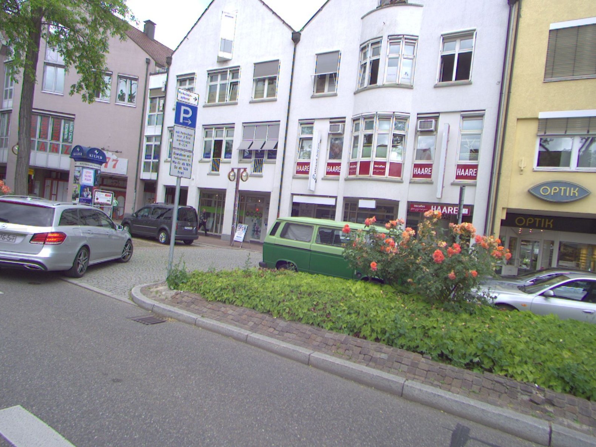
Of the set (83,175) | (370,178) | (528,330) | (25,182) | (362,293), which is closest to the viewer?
(528,330)

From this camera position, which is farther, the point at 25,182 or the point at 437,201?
the point at 437,201

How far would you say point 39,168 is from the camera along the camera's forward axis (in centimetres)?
2955

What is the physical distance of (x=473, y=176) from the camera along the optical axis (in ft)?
52.0

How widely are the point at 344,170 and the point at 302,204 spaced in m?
4.74

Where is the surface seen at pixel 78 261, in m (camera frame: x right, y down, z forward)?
(-4.47, 0.74, 7.37)

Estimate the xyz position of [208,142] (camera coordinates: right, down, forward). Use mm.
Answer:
(-5968, -5143, 24463)

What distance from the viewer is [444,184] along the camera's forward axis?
16.2 meters

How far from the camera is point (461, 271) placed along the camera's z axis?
503 cm

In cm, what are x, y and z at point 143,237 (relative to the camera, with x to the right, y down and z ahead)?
(-819, 69, 1928)

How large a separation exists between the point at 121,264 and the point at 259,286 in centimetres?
582

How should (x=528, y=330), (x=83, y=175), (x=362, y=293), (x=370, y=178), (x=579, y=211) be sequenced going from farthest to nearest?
(x=83, y=175) > (x=370, y=178) > (x=579, y=211) > (x=362, y=293) > (x=528, y=330)

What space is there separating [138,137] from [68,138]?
16.6 ft

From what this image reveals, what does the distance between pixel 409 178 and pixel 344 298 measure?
1239 centimetres

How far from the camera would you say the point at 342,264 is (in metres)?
9.29

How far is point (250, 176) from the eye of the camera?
70.4 ft

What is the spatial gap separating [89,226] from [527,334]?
27.0 feet

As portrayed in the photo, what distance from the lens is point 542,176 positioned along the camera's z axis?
573 inches

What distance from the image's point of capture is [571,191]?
45.6 feet

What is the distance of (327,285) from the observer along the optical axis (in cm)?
666

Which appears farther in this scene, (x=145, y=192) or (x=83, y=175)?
(x=145, y=192)

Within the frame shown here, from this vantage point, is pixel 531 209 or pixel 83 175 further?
pixel 83 175

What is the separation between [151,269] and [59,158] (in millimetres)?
22829
